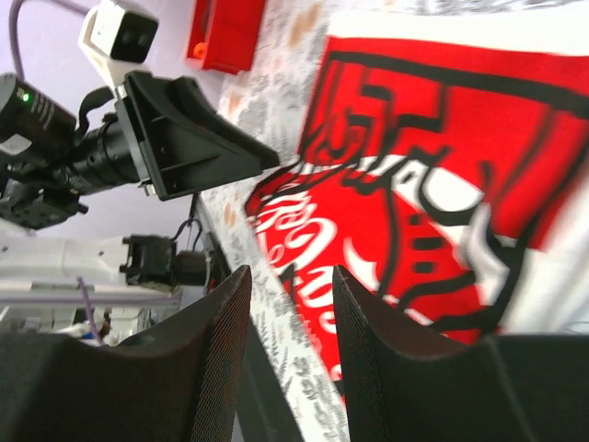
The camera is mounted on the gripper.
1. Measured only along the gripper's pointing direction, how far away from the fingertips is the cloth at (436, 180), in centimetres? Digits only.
5.5
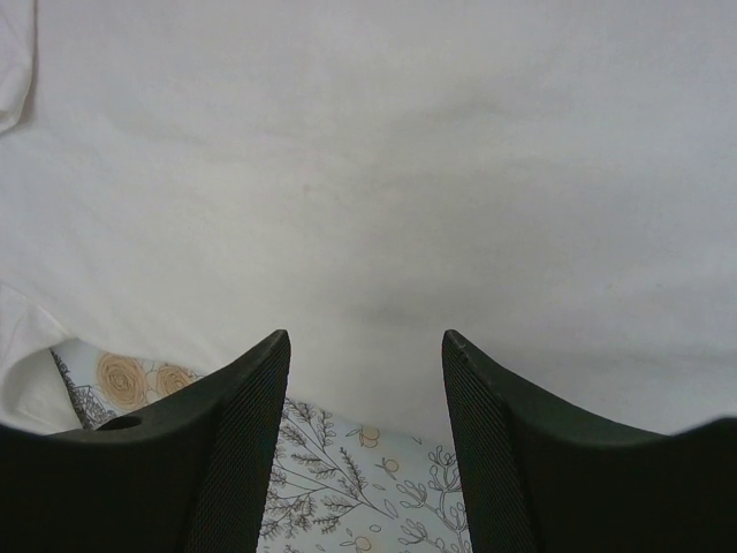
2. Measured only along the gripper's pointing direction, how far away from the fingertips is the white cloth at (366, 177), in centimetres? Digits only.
8.0
